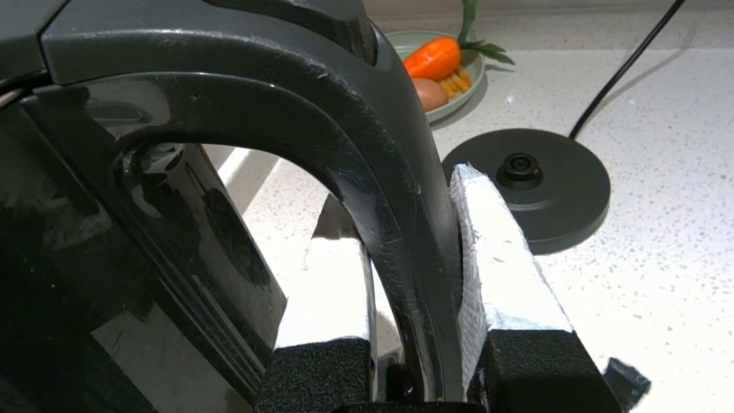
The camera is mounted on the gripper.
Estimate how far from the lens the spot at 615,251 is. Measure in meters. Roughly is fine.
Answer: About 0.34 meters.
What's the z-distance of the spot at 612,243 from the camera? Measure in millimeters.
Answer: About 346 millimeters.
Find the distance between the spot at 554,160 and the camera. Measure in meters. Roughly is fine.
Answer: About 0.40 meters.
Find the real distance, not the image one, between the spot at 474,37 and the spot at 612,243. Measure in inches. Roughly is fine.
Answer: About 13 inches.
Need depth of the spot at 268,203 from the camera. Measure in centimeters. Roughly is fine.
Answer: About 44 centimeters.
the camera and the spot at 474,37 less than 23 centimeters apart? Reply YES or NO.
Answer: NO.
